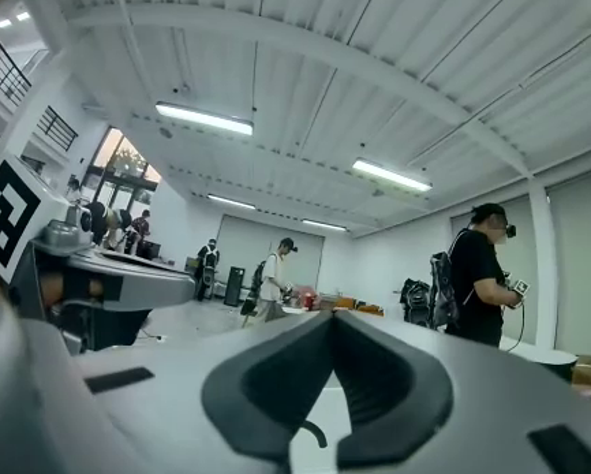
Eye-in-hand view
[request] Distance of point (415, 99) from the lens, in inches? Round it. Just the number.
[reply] 52
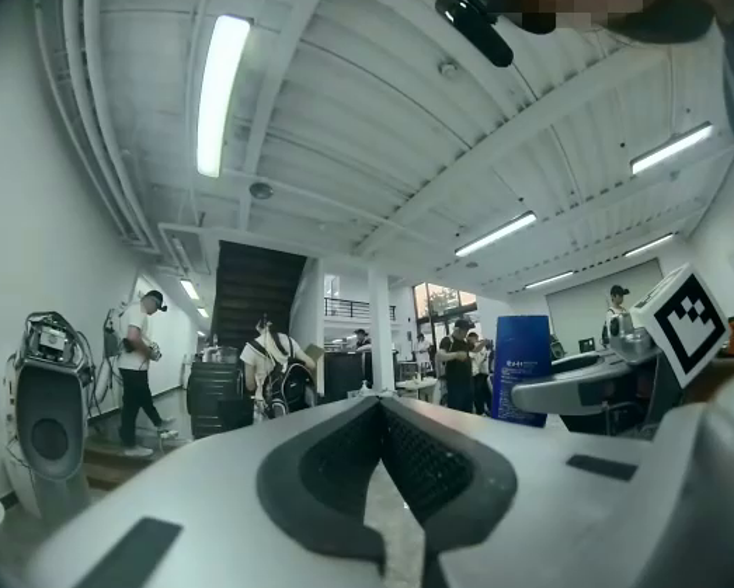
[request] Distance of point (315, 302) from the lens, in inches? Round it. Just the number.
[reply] 118
